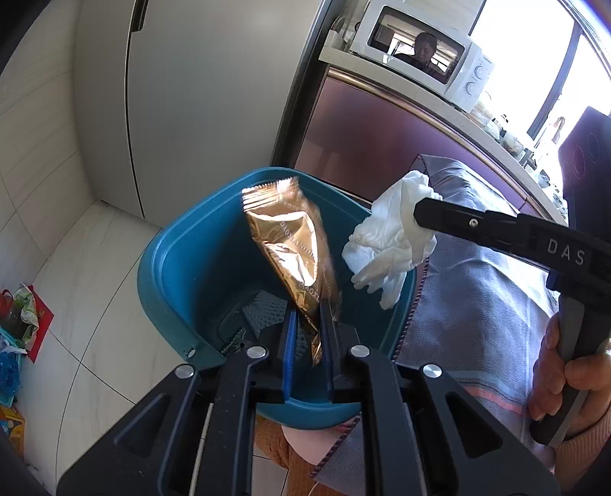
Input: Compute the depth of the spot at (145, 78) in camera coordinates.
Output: roughly 394 millimeters
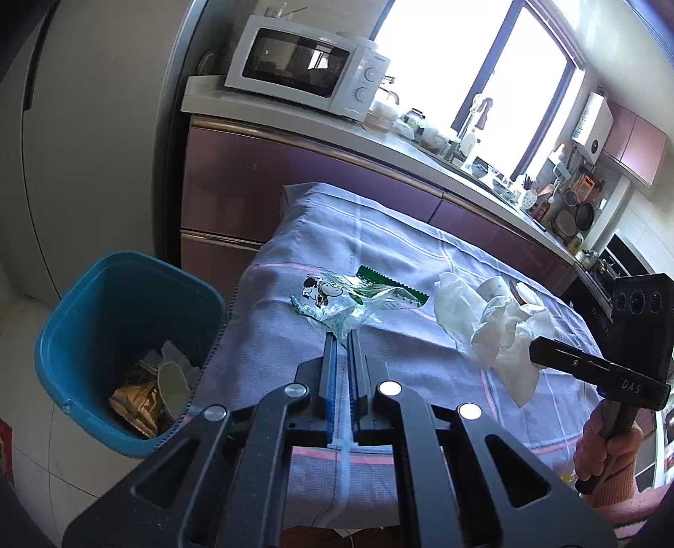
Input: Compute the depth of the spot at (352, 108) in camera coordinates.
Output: roughly 688 millimeters
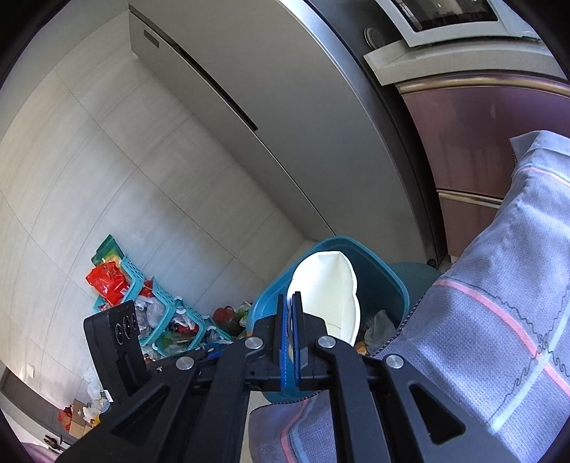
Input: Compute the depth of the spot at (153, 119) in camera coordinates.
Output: roughly 891 millimeters
